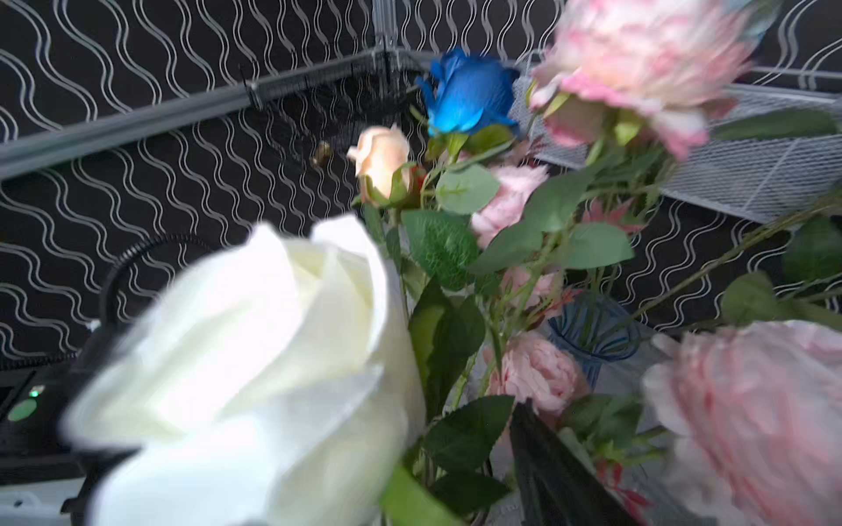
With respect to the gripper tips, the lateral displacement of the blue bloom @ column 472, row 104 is 3.3 centimetres right.
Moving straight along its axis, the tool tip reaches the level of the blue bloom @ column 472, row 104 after 12.0 centimetres.
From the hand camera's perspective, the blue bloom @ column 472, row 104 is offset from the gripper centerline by 8.6 centimetres up.
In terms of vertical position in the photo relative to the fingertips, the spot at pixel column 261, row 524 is further down.
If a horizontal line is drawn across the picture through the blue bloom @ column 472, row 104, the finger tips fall below it.
